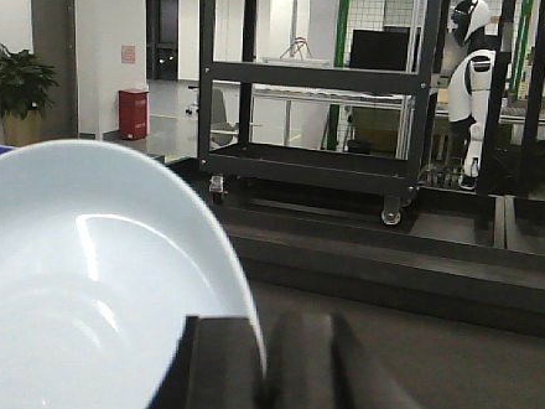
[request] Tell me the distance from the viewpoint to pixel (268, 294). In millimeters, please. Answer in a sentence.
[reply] In this image, the depth of pixel (268, 294) is roughly 1089 mm.
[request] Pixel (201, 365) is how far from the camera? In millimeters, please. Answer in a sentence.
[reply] The z-distance from the camera to pixel (201, 365) is 94 mm.
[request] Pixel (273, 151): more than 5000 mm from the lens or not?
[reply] No
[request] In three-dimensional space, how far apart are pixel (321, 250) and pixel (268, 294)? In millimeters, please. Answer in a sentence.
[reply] From pixel (321, 250) to pixel (268, 294) it is 123 mm.
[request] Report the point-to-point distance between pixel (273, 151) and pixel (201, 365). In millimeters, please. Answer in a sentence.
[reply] Going straight from pixel (273, 151) to pixel (201, 365) covers 1993 mm.
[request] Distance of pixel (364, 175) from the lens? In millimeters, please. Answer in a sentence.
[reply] Relative to the camera, pixel (364, 175) sits at a depth of 1785 mm.
